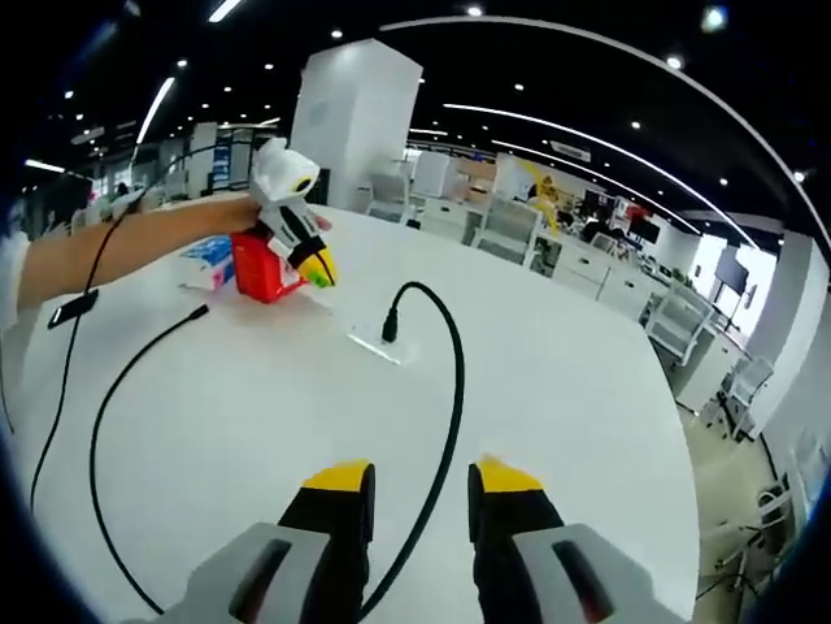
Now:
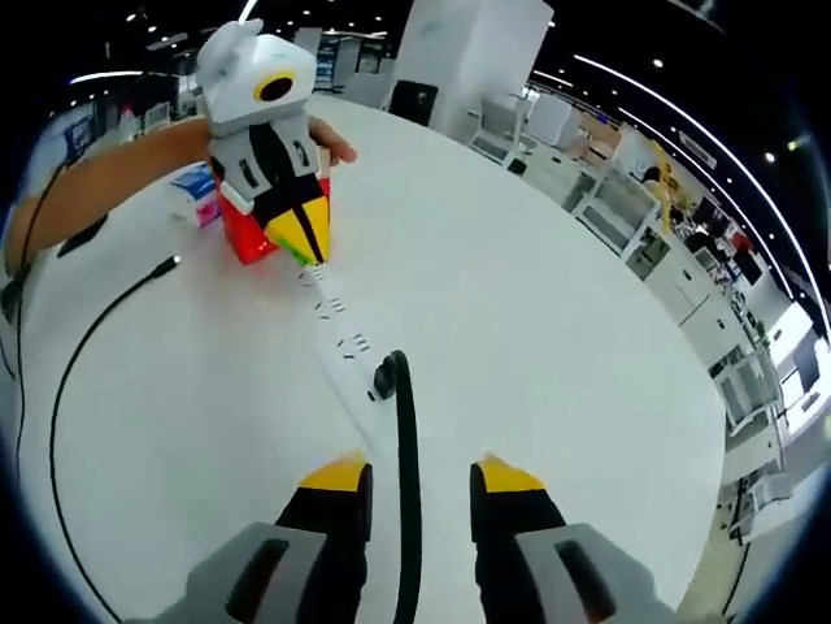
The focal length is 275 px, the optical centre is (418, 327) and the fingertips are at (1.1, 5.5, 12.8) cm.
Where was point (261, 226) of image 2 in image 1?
[294, 266]
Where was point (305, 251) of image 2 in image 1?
[325, 277]
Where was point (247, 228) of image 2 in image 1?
[269, 276]
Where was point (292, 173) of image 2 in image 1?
[308, 235]
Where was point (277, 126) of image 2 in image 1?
[292, 208]
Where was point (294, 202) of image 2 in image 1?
[314, 250]
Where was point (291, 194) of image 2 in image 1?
[311, 246]
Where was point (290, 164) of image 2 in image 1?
[305, 229]
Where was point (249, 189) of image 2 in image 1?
[290, 242]
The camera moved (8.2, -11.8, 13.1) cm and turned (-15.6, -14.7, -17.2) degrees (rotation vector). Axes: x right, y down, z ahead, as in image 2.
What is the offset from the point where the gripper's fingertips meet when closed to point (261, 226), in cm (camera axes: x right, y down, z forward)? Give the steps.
In image 1: (294, 266)
Lens distortion: too large to triangulate
Depth ≈ 15.9 cm
Right of the camera ≈ -10.9 cm
Down from the camera ≈ -7.0 cm
Offset = (right, down, depth) − fingertips = (-10.9, -7.0, 15.9) − (1.1, 5.5, 12.8) = (-12.0, -12.5, 3.1) cm
Between the fingers? no
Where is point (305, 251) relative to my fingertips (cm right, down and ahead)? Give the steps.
In image 1: (325, 277)
Lens distortion: small
Corrected for the turn = (325, 277) rotated by (15.6, 14.7, 17.2) degrees = (424, 182)
Parallax in x = 424 − 305 = 119 px
Pixels from centre = 424 − 418 = 6 px
Depth = (focal length × move right − pixels from centre × move ahead) ÷ parallax = (275 × 8.2 − 6 × 13.1) ÷ 119 = (2255 − 78.6) ÷ 119 = 2176.4 ÷ 119 = 18.3 cm
Right of the camera ≈ -8.2 cm
Down from the camera ≈ -5.6 cm
Offset = (right, down, depth) − fingertips = (-8.2, -5.6, 18.3) − (1.1, 5.5, 12.8) = (-9.3, -11.1, 5.5) cm
Between the fingers? no
